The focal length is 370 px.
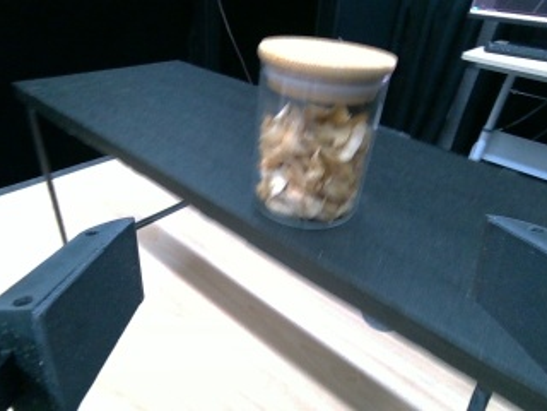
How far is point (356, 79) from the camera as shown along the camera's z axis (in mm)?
194

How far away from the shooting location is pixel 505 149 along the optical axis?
1.721 metres

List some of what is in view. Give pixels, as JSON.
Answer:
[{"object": "lidded glass jar", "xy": [323, 132]}, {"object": "low black shelf", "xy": [441, 232]}]

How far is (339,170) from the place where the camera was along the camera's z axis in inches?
8.76

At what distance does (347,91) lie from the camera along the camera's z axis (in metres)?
0.197

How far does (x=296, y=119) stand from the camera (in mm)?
209

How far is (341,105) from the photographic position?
0.202m

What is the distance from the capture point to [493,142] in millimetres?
1746
